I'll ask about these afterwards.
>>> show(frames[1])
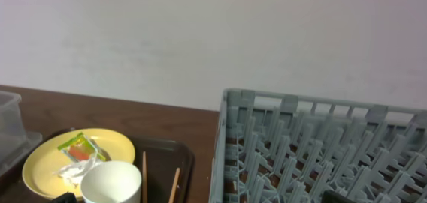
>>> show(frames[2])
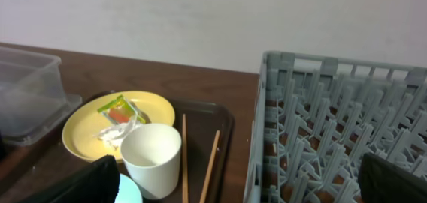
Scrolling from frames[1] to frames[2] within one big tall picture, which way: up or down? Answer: down
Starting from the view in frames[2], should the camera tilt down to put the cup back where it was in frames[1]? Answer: no
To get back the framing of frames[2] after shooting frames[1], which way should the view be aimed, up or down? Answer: down
